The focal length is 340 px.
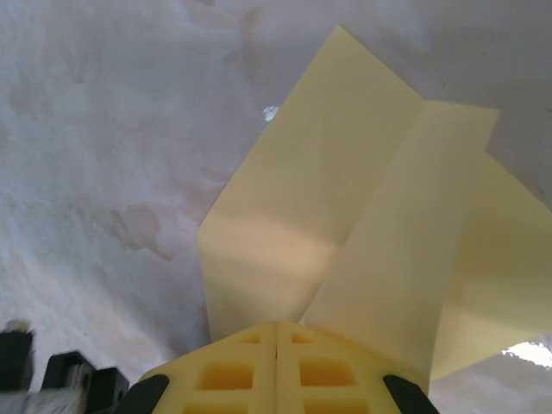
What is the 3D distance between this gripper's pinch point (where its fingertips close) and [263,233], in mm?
43

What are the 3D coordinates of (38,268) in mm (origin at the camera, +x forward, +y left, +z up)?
(252, 179, -44)

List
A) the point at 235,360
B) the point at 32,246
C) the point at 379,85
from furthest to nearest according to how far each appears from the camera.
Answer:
the point at 32,246, the point at 379,85, the point at 235,360

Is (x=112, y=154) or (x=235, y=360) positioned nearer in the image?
(x=235, y=360)

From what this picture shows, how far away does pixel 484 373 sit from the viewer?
98 millimetres

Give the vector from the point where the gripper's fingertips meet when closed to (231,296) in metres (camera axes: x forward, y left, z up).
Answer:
(0.052, 0.020, -0.001)

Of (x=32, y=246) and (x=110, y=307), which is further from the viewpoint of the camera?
(x=32, y=246)

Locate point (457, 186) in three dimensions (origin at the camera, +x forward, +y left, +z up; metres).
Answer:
(0.086, -0.046, 0.006)

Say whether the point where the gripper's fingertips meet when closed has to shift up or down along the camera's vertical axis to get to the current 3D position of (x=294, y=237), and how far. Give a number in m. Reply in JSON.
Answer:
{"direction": "up", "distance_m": 0.026}

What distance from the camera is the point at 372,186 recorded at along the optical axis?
9.9 centimetres

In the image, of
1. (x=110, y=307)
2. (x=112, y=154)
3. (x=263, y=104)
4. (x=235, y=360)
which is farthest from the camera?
(x=110, y=307)

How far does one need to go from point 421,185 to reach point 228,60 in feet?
0.24

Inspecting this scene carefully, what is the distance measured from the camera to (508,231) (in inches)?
3.32

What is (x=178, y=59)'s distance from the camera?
0.12 meters

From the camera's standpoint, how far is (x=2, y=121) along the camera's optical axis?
0.21 meters

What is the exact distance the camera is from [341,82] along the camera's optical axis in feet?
0.31

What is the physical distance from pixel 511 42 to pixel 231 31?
0.08 m

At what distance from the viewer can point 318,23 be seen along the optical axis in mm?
94

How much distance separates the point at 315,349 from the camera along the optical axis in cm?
7.3

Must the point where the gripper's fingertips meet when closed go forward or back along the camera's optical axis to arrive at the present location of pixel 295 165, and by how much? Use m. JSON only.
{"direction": "forward", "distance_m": 0.018}

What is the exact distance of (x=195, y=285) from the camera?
15.7 cm

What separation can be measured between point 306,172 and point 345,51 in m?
0.04

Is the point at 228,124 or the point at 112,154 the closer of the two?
the point at 228,124

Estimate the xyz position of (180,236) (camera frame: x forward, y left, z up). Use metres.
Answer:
(0.153, 0.043, -0.012)

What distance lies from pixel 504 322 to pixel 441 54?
72 mm

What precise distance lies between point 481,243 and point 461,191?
0.050 feet

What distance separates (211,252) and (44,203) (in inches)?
5.66
